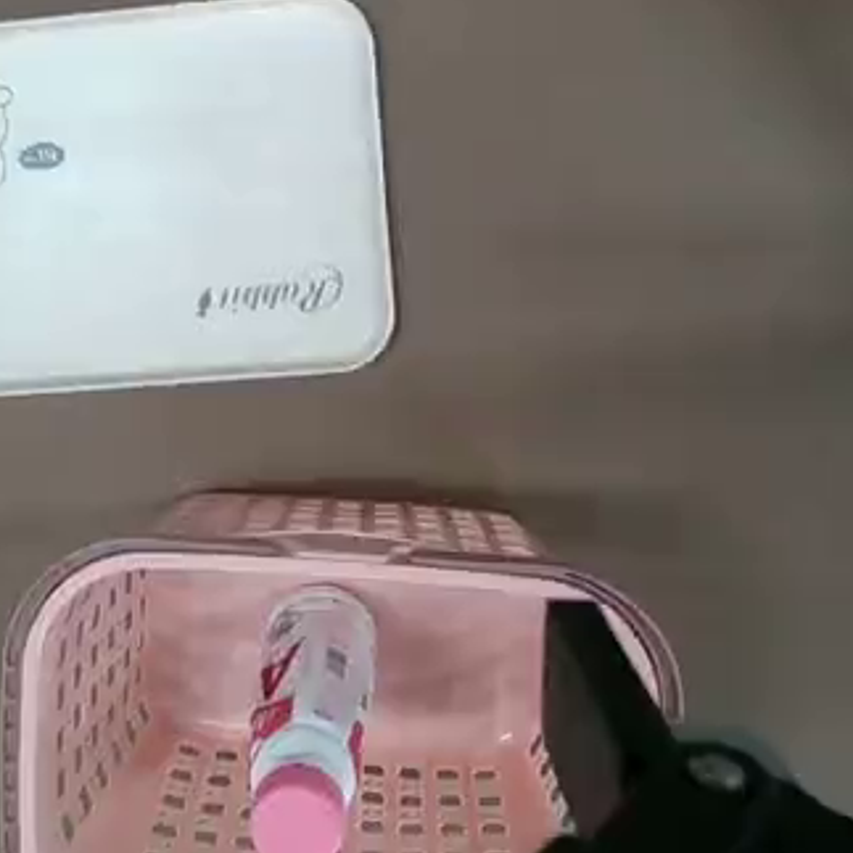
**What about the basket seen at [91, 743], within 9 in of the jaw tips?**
No.

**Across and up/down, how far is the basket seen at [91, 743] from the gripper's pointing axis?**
Left by 4.3 in; down by 9.4 in.

